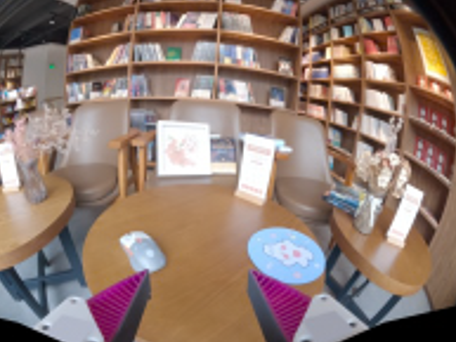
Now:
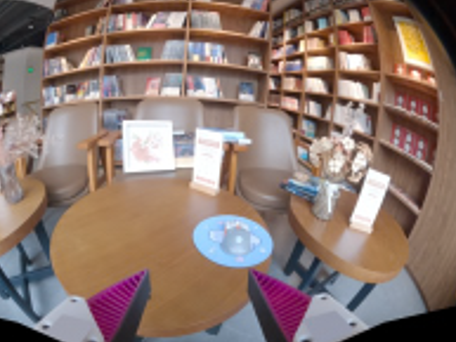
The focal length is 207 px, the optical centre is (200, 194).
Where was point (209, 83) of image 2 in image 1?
[240, 87]
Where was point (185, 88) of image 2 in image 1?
[216, 91]
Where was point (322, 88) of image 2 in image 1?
[349, 97]
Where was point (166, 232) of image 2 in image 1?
[218, 245]
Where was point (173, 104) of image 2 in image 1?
[209, 107]
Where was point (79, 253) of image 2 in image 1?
[119, 267]
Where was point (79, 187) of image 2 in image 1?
[108, 188]
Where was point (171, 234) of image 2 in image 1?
[224, 248]
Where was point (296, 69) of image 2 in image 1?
[323, 76]
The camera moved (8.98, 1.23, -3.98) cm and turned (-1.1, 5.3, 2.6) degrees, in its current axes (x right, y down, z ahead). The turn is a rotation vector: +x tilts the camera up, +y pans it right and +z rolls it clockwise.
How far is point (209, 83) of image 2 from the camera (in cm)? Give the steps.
Same point in image 1: (240, 87)
Lens distortion: too large to triangulate
Depth ≈ 187.1 cm
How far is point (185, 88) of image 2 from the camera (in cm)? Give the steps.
Same point in image 1: (216, 91)
Lens distortion: too large to triangulate
Depth ≈ 189.5 cm
